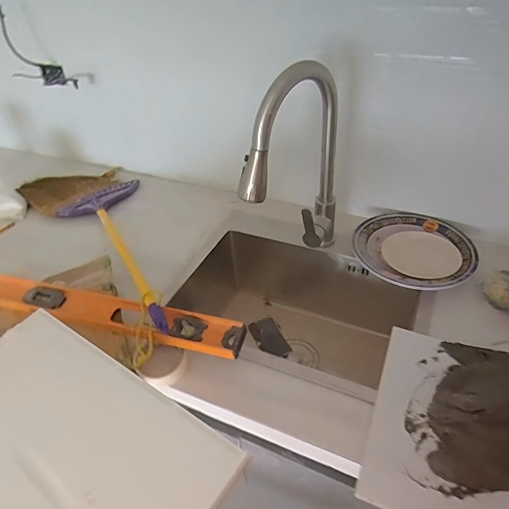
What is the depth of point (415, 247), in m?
0.87
